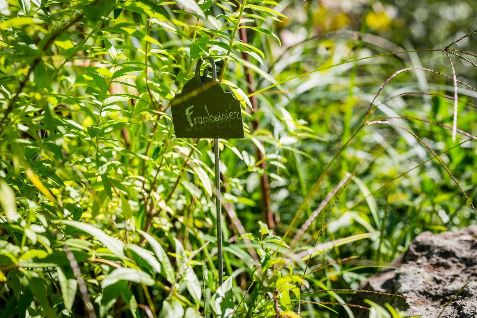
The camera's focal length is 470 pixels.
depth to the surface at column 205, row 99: 52.6 cm
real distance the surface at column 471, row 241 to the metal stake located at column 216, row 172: 43.2 cm
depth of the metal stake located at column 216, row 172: 53.9 cm
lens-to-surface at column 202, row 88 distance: 51.3 cm
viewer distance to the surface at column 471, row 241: 71.5 cm
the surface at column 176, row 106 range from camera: 52.6 cm
